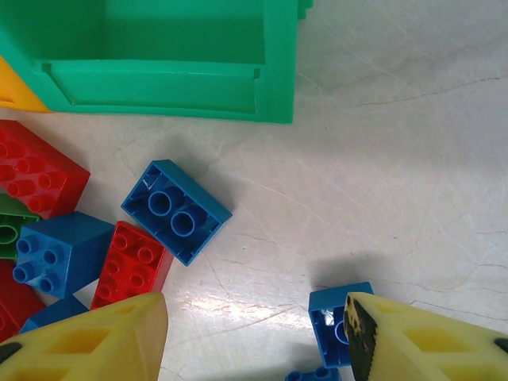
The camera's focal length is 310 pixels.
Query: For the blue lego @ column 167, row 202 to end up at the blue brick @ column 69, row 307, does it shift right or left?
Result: Left.
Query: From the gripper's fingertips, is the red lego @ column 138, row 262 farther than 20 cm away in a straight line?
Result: No.
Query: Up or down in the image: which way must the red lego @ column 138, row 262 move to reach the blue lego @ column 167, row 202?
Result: Up.
